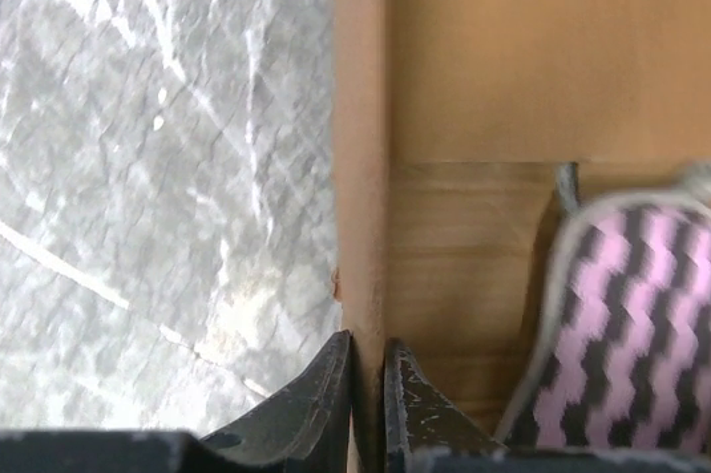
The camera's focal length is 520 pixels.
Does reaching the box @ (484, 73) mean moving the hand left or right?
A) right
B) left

A

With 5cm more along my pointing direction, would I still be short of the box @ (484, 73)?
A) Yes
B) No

A

